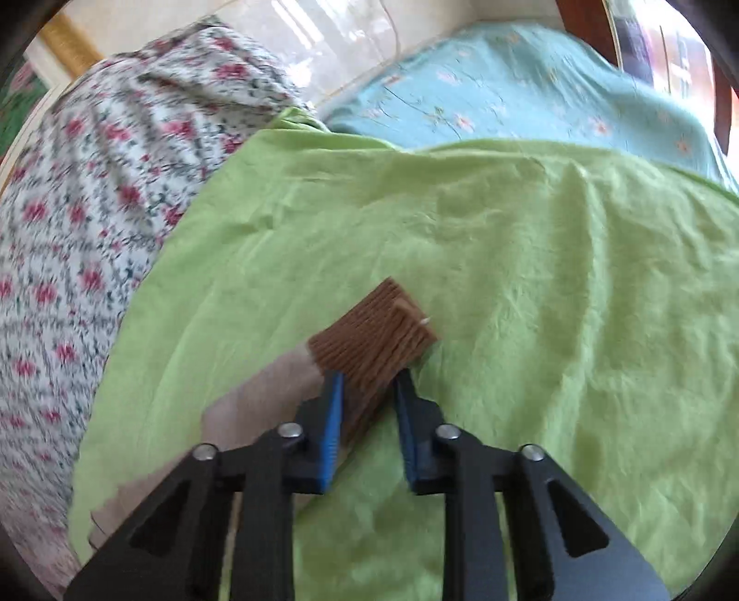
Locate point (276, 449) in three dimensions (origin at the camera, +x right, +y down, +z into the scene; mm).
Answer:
(-25, 40, 70)

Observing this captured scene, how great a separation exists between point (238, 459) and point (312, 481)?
24 millimetres

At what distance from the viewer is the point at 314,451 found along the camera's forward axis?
73 millimetres

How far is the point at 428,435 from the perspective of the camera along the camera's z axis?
8.0cm

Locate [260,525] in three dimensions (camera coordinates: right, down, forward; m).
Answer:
(-0.023, 0.047, 0.045)

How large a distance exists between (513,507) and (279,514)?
0.062 meters

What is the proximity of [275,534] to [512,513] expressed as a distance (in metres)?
0.062

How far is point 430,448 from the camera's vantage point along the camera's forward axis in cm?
7.5

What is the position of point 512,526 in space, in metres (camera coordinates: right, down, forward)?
(0.040, 0.060, 0.053)

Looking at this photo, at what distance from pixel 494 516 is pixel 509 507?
2.1cm

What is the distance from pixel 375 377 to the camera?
11.5 cm

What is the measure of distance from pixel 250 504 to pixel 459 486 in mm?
50

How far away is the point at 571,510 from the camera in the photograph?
0.044m

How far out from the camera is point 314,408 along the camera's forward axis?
0.300 ft

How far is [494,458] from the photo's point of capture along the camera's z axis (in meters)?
0.068

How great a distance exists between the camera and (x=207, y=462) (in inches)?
2.50

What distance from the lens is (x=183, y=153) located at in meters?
0.302
